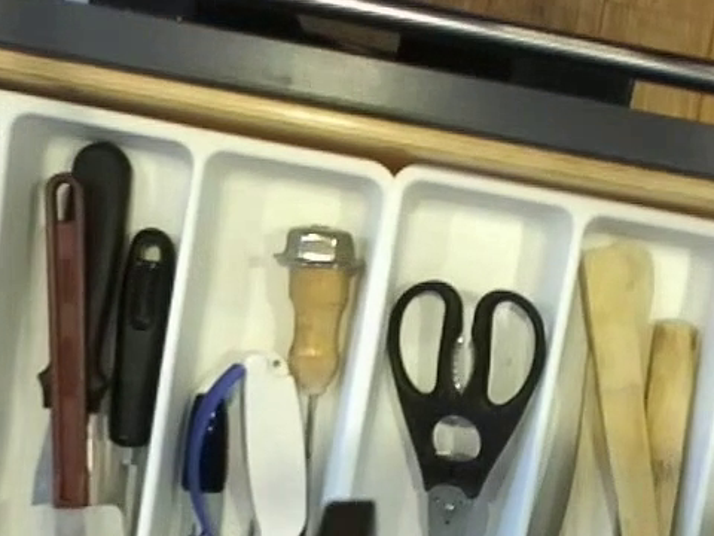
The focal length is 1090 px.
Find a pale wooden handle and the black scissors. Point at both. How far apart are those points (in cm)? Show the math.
Pale wooden handle: at (316, 283), depth: about 55.0 cm
Black scissors: at (455, 472), depth: about 58.4 cm
Gap in the image plane: about 12.0 cm
Depth gap = 58.4 - 55.0 = 3.4 cm
Straight-line distance = sqrt(gap in the image plane^2 + depth gap^2) = sqrt(12.0^2 + 3.4^2) = 12.5 cm
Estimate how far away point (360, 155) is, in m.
0.546
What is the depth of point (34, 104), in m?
0.529
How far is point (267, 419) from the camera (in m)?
0.563
